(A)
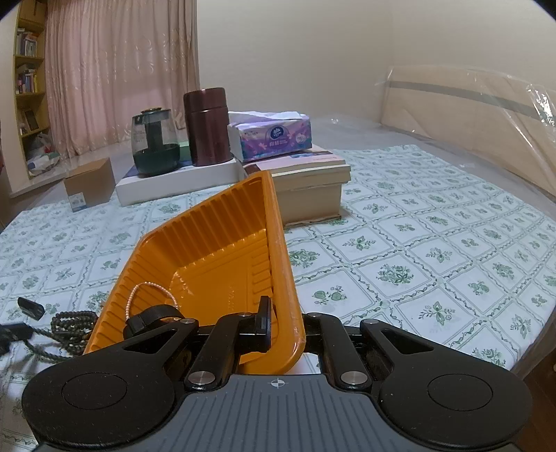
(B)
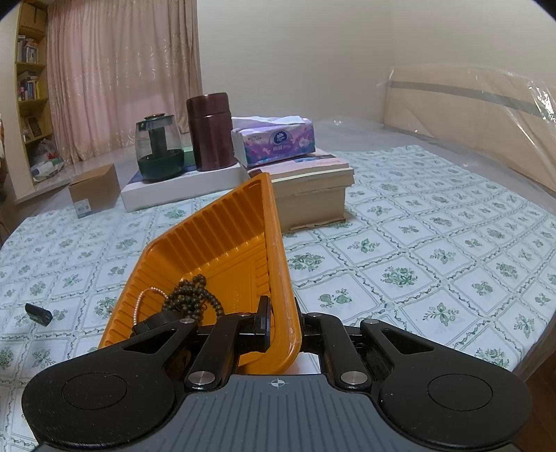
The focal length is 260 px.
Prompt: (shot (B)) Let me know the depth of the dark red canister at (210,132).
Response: 58.6 centimeters.

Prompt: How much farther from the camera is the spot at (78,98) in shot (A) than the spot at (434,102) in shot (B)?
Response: 29.2 centimeters.

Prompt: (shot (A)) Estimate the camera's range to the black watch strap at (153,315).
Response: 17.2 centimeters.

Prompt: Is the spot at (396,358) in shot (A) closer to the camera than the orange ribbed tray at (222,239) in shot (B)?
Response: Yes.

